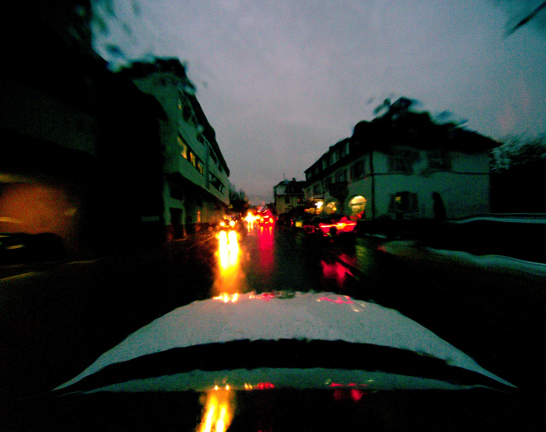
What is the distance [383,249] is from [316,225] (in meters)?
5.91

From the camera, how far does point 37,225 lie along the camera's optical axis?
26.5 ft

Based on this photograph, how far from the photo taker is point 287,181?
178ft

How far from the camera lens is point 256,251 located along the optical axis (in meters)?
8.54

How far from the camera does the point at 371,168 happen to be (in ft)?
60.2

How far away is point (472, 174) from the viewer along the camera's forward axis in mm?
19283

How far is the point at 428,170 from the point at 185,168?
20506mm

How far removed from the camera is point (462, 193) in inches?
750

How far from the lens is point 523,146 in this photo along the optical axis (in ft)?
73.2

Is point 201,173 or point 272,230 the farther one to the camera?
point 272,230

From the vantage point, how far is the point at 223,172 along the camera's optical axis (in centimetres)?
3456

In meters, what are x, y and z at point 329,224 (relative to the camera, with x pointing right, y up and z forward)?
(2.55, -0.48, 9.81)

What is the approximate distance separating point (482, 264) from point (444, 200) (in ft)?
69.8

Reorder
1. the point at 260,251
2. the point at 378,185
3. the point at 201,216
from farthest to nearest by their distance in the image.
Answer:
the point at 201,216
the point at 378,185
the point at 260,251

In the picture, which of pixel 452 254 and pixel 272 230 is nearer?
pixel 452 254

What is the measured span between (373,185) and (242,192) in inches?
1274

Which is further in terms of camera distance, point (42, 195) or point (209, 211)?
point (209, 211)

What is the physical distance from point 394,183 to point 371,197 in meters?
2.22

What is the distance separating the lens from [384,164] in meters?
17.8

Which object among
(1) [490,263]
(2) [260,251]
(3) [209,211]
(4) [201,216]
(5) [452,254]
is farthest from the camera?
(3) [209,211]

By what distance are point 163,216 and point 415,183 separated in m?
20.5

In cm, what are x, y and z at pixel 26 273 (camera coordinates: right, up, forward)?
(-733, -168, 598)

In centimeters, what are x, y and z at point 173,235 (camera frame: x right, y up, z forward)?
(-733, -149, 1455)
